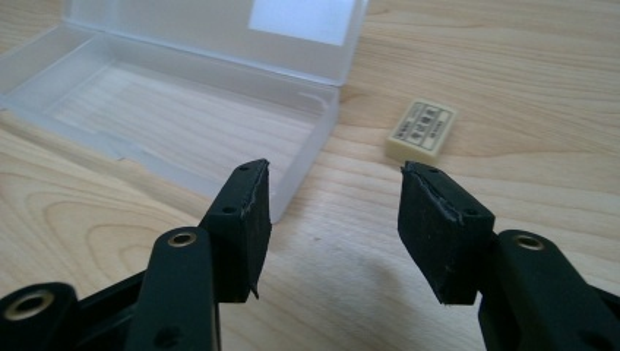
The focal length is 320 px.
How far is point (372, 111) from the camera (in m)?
0.17
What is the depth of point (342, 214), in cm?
13.6
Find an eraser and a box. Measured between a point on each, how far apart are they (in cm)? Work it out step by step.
Eraser: at (418, 135), depth: about 14.2 cm
Box: at (186, 84), depth: about 19.8 cm
Offset in the image plane: about 13.2 cm
Depth offset = 19.8 - 14.2 = 5.6 cm
Distance = sqrt(offset in the image plane^2 + depth offset^2) = sqrt(13.2^2 + 5.6^2) = 14.3 cm
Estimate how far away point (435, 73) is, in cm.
18.7
